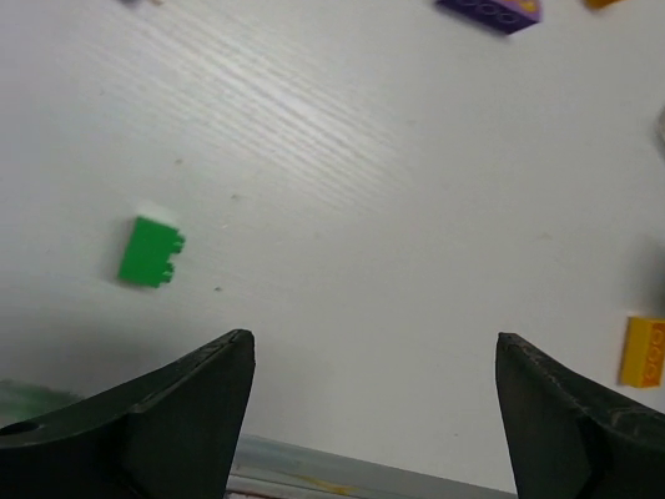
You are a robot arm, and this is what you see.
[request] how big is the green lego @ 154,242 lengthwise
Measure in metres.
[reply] 0.031 m
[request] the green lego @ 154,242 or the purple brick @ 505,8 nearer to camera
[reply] The green lego
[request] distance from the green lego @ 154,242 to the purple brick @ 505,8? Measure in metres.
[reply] 0.251 m
